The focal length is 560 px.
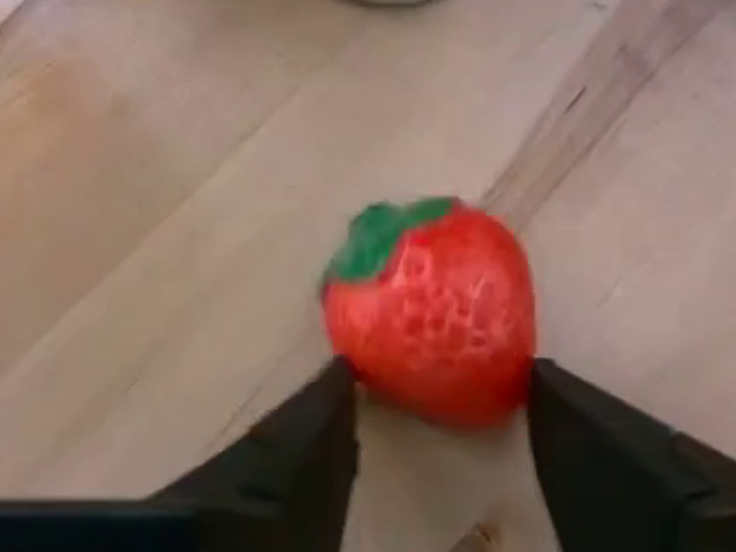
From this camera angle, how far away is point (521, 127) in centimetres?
12.1

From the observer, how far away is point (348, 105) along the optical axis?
120 mm

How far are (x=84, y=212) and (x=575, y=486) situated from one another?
0.104 meters

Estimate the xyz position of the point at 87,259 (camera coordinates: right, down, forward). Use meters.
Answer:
(-0.056, -0.003, 0.114)

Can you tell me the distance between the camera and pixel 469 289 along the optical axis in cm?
9.7

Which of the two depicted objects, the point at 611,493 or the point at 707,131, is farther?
the point at 707,131

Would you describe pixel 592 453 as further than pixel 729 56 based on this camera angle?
No

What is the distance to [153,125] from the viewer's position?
0.118 meters

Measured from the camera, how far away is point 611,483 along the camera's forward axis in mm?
71

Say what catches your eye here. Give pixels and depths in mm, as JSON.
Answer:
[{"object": "wooden table", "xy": [61, 278], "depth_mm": 113}, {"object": "small red strawberry", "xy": [433, 315], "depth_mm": 96}]

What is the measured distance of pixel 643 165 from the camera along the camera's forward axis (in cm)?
12.1

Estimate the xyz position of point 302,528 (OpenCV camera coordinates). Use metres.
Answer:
(-0.007, 0.029, 0.064)

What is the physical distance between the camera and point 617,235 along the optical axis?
11.9 cm

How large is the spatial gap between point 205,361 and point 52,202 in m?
0.044

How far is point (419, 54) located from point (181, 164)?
0.055 m

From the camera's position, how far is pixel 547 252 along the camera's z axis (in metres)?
0.118

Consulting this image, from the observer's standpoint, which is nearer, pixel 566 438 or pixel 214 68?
pixel 566 438
